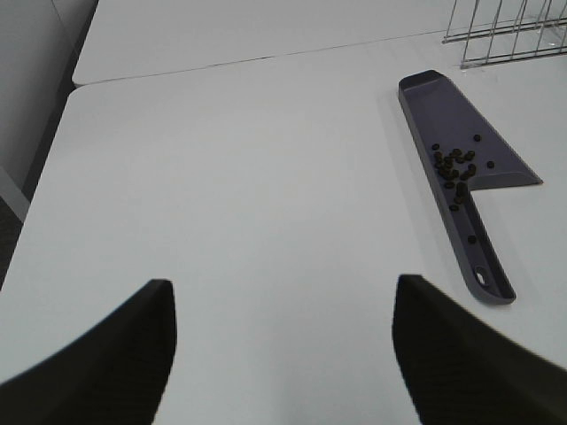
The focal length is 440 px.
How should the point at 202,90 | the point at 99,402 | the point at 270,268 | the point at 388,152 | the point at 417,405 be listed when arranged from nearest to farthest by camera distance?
the point at 99,402, the point at 417,405, the point at 270,268, the point at 388,152, the point at 202,90

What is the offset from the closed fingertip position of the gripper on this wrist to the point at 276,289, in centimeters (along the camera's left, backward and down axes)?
(0.5, -28.3, 5.7)

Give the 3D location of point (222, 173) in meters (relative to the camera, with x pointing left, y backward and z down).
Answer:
(0.069, -0.511, -0.023)

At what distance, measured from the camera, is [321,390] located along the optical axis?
338 millimetres

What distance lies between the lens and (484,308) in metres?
0.371

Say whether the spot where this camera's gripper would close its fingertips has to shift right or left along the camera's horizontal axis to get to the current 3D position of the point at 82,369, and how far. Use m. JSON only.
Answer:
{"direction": "left", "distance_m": 0.034}

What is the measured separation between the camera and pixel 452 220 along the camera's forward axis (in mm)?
416

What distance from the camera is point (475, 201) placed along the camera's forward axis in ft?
1.477

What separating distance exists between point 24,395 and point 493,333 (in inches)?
3.31

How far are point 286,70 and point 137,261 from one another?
0.353m

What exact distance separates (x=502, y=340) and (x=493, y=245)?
364 mm

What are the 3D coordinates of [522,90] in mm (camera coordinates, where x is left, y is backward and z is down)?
(-306, -562, -131)

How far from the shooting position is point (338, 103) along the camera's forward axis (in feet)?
1.902

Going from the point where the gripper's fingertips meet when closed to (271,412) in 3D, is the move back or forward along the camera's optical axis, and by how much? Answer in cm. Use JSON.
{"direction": "forward", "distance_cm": 21.2}

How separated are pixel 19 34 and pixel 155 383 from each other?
74.6cm

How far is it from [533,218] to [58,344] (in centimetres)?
45.7

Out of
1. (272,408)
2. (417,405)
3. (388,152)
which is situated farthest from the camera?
(388,152)

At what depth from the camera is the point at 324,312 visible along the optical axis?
383mm

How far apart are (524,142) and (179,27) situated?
0.565 m

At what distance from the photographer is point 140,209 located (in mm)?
486

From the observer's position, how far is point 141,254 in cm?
44.4

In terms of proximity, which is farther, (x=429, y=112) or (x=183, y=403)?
(x=429, y=112)

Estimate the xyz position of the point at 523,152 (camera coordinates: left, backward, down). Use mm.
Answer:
(-268, -491, -45)

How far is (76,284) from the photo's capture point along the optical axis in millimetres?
428

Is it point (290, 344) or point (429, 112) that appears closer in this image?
point (290, 344)

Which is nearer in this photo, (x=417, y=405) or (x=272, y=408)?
(x=417, y=405)

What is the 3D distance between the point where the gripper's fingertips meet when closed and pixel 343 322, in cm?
27.1
